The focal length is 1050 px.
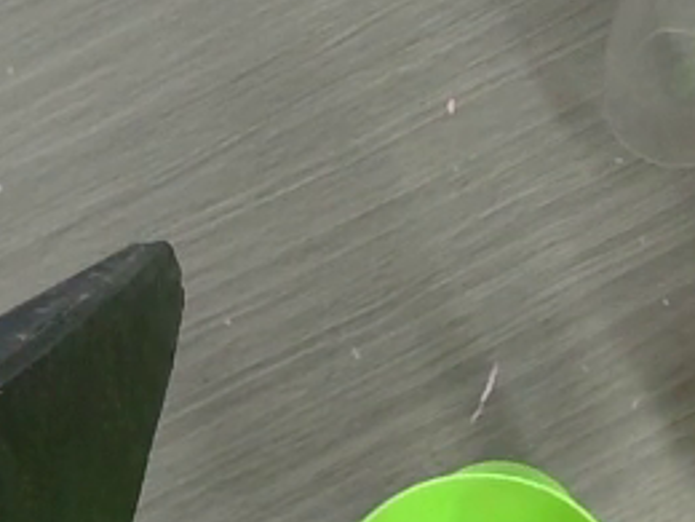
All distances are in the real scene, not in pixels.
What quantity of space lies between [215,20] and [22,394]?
39.0cm

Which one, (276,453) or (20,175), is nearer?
(276,453)

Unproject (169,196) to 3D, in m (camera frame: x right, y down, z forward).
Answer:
(-0.075, -0.029, 0.465)

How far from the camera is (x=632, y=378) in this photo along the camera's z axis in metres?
0.421

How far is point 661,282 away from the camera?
16.72 inches

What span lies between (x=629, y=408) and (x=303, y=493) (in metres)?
0.135

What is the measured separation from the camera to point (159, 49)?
1.565ft

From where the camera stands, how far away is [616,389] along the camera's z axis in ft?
1.384

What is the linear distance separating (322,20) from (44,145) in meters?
0.134

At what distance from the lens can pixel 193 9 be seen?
0.477 m

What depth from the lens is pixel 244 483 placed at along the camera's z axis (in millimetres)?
442

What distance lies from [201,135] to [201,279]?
6.3 centimetres

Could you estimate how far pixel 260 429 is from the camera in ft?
1.457

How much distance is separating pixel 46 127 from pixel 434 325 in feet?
0.635

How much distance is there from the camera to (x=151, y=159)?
0.469 meters

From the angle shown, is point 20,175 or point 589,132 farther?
point 20,175

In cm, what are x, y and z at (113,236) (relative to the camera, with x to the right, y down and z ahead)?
(-9.9, -1.2, 46.7)

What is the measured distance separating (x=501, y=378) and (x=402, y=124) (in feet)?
0.381

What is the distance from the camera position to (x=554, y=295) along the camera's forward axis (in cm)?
43.1

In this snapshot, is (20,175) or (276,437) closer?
(276,437)

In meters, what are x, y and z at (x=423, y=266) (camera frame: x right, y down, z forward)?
(0.033, 0.002, 0.443)
